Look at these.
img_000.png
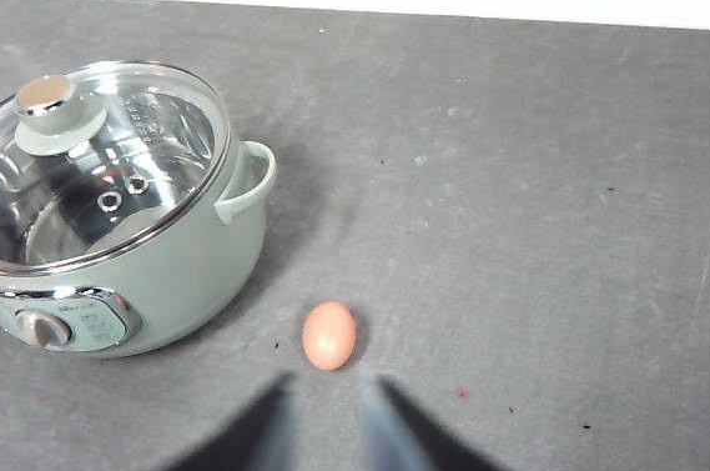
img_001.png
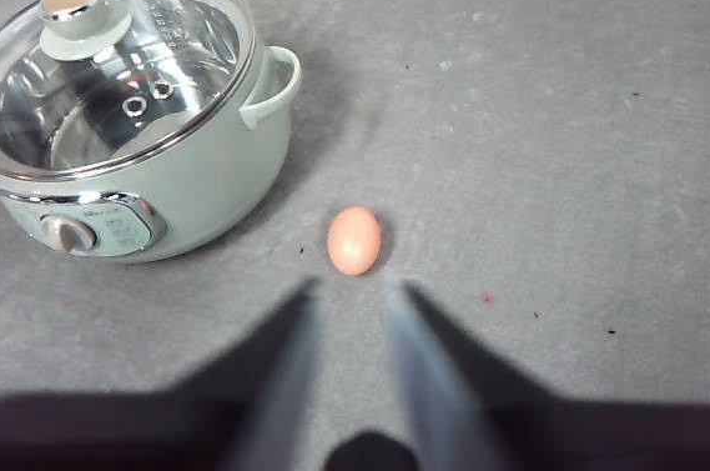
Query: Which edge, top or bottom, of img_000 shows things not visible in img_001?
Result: top
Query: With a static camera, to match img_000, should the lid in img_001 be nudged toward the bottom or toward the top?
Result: toward the bottom
